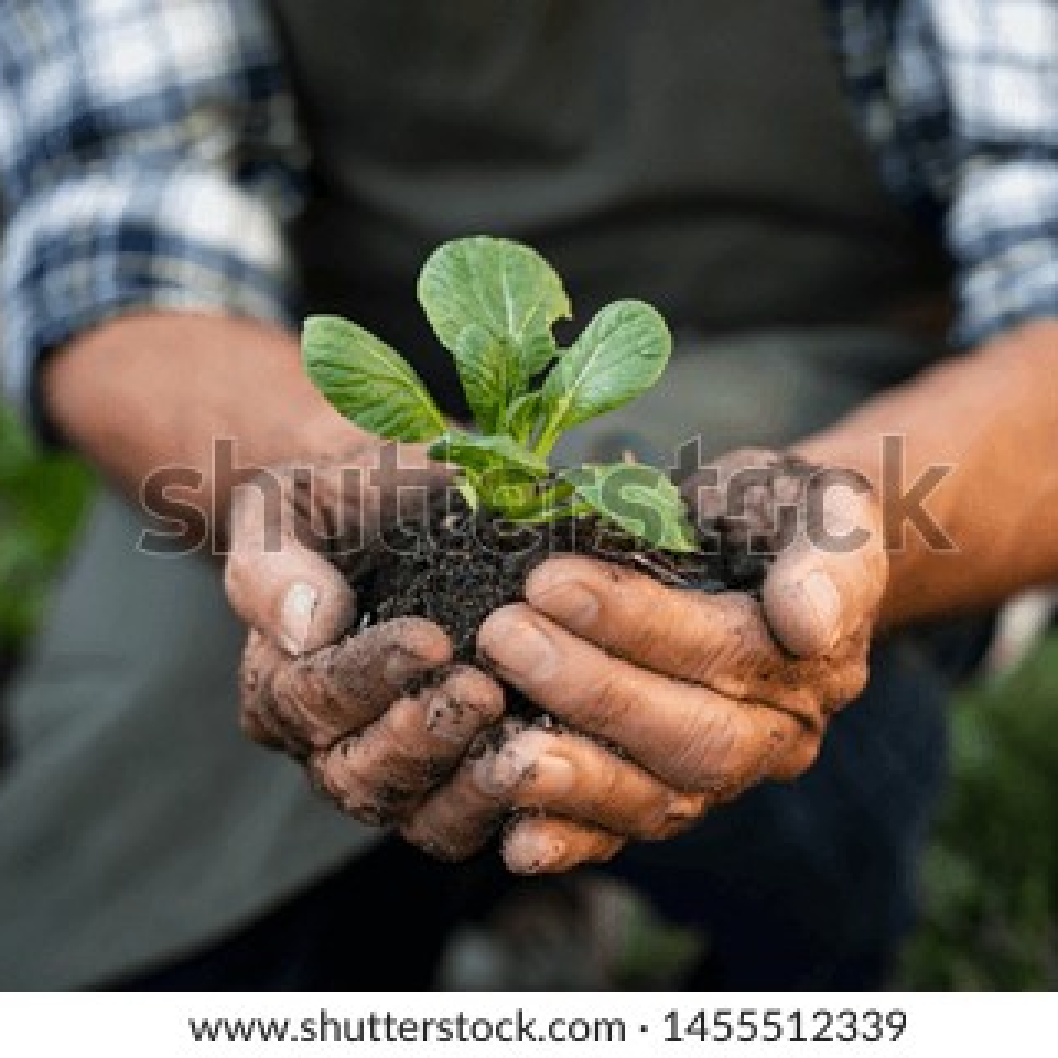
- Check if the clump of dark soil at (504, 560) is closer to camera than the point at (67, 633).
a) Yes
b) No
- a
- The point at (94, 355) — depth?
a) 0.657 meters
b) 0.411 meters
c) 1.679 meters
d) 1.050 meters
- d
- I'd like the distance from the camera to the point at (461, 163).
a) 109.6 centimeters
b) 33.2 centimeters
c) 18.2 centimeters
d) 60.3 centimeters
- a
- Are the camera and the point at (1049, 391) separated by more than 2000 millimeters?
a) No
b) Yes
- a
